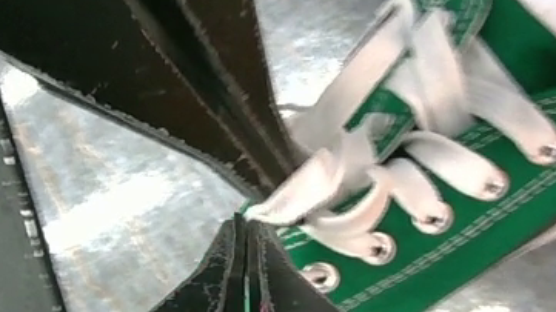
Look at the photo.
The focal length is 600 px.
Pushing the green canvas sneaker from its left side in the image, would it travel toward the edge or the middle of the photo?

The edge

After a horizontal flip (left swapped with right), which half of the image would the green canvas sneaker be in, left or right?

Left

